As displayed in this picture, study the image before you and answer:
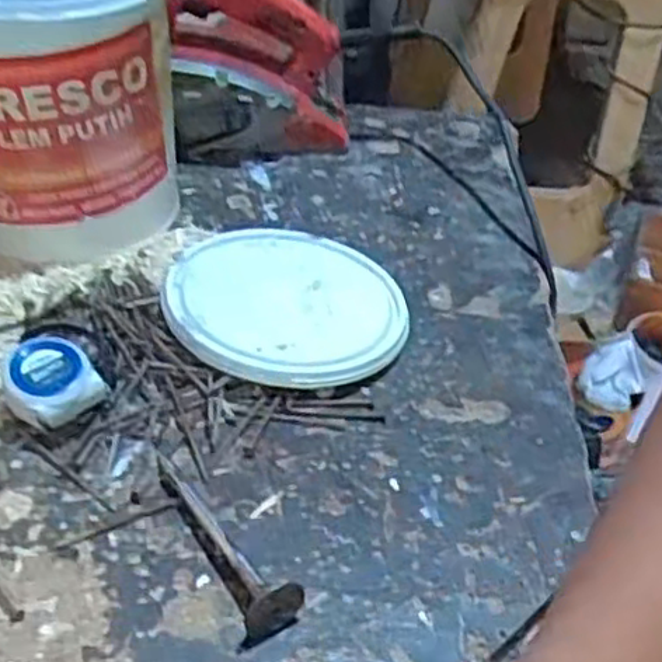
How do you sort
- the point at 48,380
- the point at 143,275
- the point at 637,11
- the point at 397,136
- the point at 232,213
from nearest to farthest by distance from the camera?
the point at 48,380 → the point at 143,275 → the point at 232,213 → the point at 397,136 → the point at 637,11

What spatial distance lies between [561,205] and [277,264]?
4.721 ft

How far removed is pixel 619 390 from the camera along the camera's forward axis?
1539mm

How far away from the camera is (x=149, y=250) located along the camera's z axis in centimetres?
68.1

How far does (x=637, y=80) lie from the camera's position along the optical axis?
176.1 cm

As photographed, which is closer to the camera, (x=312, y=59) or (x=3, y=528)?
(x=3, y=528)

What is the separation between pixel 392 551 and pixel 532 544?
0.277 feet

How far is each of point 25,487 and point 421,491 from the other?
9.19 inches

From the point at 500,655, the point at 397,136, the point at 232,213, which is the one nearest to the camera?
the point at 500,655

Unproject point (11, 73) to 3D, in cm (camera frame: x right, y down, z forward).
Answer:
(-20.1, -16.1, 57.2)

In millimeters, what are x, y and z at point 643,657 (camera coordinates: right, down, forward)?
(107, 112, 293)

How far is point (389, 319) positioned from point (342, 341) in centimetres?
4.3

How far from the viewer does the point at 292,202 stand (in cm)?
75.9

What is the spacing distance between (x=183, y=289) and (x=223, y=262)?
0.137ft

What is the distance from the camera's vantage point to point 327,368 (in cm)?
58.1

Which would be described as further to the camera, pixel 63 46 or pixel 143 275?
pixel 143 275

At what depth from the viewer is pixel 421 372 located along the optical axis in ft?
2.00

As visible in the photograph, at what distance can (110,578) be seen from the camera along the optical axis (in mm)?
466

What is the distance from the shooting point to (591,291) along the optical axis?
2004 mm

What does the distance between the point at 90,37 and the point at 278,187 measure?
0.24 metres

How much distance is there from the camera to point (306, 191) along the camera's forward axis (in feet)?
2.55

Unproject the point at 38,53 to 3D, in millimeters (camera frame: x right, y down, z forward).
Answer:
(-183, -173, 570)
